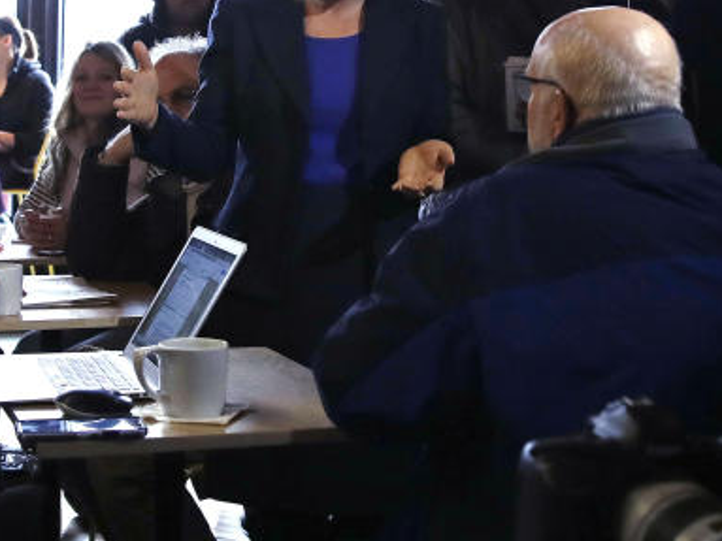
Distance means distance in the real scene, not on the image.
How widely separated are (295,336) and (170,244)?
0.86 metres

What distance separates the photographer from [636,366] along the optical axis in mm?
1625

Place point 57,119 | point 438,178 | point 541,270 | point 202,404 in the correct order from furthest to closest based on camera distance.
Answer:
point 57,119 > point 438,178 > point 202,404 > point 541,270

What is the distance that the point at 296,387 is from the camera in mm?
2201

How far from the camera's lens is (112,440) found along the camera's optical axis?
1860mm

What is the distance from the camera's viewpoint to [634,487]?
1031mm

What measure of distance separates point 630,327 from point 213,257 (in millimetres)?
1024

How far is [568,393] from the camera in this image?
5.40 ft

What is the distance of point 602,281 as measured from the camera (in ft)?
5.39

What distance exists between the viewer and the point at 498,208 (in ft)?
5.58

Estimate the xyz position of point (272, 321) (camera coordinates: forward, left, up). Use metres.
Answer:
(2.69, 0.16, -0.09)

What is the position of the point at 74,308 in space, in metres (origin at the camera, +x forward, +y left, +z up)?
(3.05, 0.57, -0.08)

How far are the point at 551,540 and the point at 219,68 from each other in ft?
6.23

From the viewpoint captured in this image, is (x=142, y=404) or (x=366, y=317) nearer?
(x=366, y=317)

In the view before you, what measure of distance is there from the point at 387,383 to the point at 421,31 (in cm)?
127

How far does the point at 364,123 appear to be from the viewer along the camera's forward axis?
277 cm

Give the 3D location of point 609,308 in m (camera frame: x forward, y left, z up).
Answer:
(1.64, -0.27, -0.04)

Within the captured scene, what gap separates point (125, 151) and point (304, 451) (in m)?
1.11

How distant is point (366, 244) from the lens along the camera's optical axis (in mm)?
2725

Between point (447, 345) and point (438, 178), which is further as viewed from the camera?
point (438, 178)

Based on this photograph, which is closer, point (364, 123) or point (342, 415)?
point (342, 415)

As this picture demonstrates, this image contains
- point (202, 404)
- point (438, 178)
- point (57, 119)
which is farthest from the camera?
point (57, 119)

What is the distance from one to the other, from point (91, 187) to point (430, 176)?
3.68 feet
